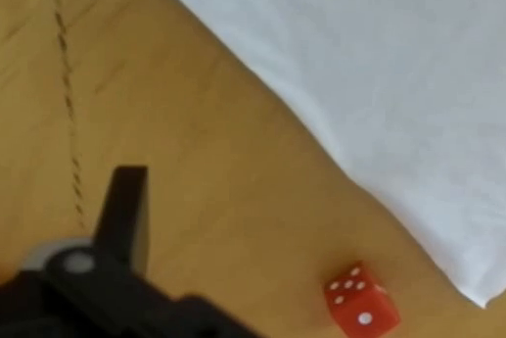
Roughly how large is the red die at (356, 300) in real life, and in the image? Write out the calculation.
True size ~ 2.0 cm
Edge pixels: (339, 276), (381, 335)
Size in the image = sqrt((381 - 339)**2 + (335 - 276)**2) = 72 px
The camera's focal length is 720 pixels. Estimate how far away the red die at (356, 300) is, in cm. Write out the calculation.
Depth = focal length * true size / size in the image = 720 * 2.0 / 72 = 20.0 cm
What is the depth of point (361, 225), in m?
0.207
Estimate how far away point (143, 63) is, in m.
0.191
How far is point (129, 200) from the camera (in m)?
0.139
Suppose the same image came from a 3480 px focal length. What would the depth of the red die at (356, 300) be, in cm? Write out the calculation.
Depth = focal length * true size / size in the image = 3480 * 2.0 / 72 = 96.7 cm
